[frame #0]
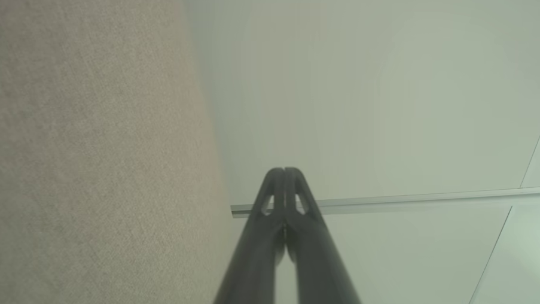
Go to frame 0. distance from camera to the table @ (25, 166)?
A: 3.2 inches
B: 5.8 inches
B

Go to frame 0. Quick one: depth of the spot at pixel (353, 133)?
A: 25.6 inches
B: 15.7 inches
A

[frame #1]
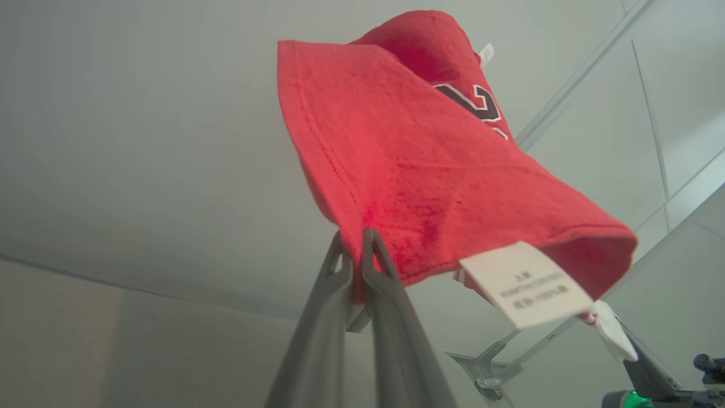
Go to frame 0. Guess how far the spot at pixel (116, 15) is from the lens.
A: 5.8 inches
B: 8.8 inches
B

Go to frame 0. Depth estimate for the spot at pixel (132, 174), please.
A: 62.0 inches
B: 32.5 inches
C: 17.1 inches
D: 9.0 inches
D

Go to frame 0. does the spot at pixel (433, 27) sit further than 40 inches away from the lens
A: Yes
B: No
B

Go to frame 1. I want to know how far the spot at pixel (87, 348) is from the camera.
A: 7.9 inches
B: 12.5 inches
A

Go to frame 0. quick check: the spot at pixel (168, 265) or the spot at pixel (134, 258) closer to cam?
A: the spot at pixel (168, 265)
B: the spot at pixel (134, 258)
B

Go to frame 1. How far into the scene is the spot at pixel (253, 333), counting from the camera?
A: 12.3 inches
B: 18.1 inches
A

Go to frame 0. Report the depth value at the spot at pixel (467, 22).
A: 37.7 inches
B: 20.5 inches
B

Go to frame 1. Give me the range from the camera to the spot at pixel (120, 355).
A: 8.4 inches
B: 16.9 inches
A

